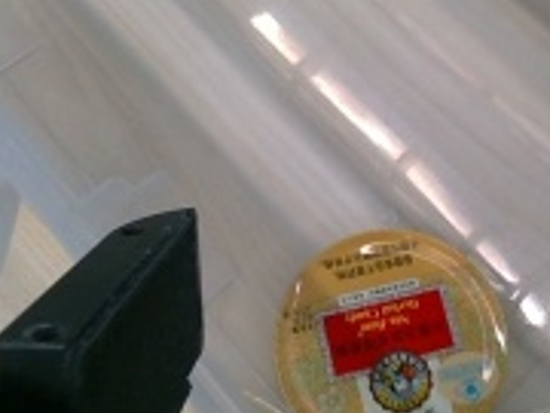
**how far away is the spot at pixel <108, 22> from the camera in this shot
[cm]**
27.5 centimeters.

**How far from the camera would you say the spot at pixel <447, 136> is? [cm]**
24.4 centimeters.

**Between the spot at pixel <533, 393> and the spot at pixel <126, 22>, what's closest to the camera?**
The spot at pixel <533, 393>.

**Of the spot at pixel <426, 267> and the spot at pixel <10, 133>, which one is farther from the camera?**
The spot at pixel <426, 267>.

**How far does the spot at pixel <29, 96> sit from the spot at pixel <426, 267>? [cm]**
16.4 centimeters.

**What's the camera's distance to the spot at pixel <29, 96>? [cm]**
26.6 centimeters.

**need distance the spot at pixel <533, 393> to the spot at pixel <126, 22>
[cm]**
20.6 centimeters.

